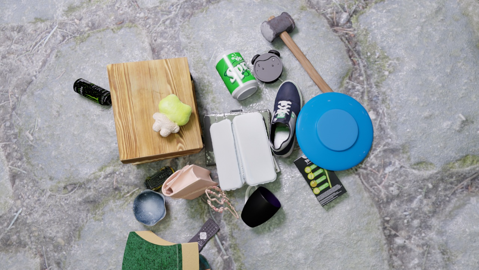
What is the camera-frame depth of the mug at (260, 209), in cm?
99.0
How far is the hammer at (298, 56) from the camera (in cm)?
101.6
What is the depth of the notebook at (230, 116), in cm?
104.6
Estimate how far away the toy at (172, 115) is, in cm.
92.8
